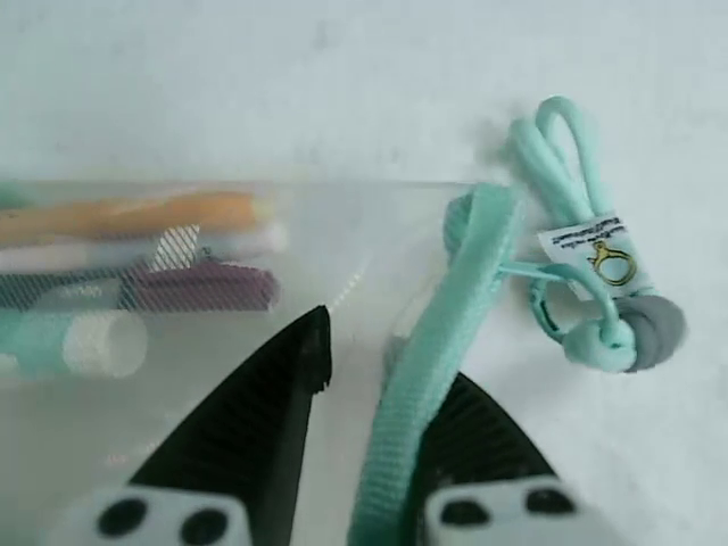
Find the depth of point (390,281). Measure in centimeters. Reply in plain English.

Estimated at 17.8 centimetres.

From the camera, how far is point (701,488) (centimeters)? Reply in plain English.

It's 16.6 centimetres away.

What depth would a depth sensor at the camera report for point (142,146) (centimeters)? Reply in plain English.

It's about 18.3 centimetres away.

